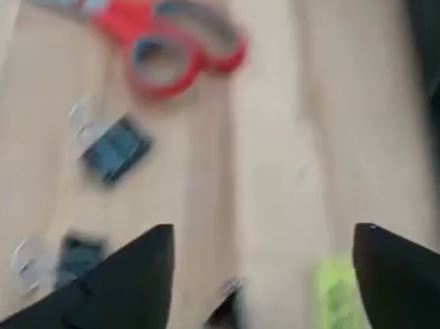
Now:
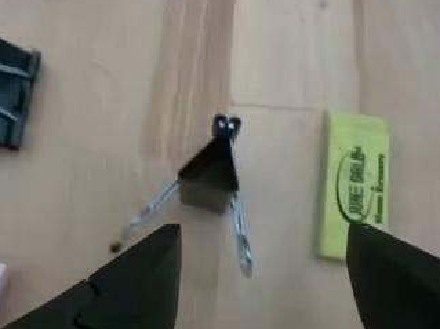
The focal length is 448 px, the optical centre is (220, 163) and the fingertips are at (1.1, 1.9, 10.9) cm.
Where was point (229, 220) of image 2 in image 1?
out of view
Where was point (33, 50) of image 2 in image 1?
[99, 237]
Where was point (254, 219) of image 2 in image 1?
out of view
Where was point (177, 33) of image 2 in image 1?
[198, 211]
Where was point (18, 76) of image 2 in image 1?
[91, 260]
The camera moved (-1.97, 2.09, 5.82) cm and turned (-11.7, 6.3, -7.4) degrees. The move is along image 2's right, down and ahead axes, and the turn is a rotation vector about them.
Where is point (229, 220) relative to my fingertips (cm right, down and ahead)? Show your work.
Match in image 1: out of view, so can't triangulate
Depth by eye ≈ 13.9 cm
Right of the camera = (x − centre x) × depth / focal length = (229 − 220) × 13.9 / 448 = 0.3 cm
Down from the camera = (y − centre y) × depth / focal length = (220 − 163) × 13.9 / 448 = 1.8 cm
Offset = (right, down, depth) − fingertips = (0.3, 1.8, 13.9) − (1.1, 1.9, 10.9) = (-0.8, -0.1, 3.0) cm
Between the fingers? no
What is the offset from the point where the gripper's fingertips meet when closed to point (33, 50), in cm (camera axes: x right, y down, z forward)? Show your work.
Match in image 1: (99, 237)
Lens distortion: small
With the camera's turn undone = (99, 237) rotated by (11.7, -6.3, 7.4) degrees = (43, 126)
Shift in y = 126 − 50 = 76 px
Pixels from centre = 126 − 163 = -37 px
Depth = (focal length × move down − pixels from centre × move ahead) / shift = (448 × 2.09 − (-37) × 5.82) / 76 = (936.32 − (-215.34)) / 76 = 1151.66 / 76 = 15.2 cm
Right of the camera = (x − centre x) × depth / focal length = (33 − 220) × 15.2 / 448 = -6.3 cm
Down from the camera = (y − centre y) × depth / focal length = (50 − 163) × 15.2 / 448 = -3.8 cm
Offset = (right, down, depth) − fingertips = (-6.3, -3.8, 15.2) − (1.1, 1.9, 10.9) = (-7.4, -5.7, 4.3) cm
Between the fingers? no
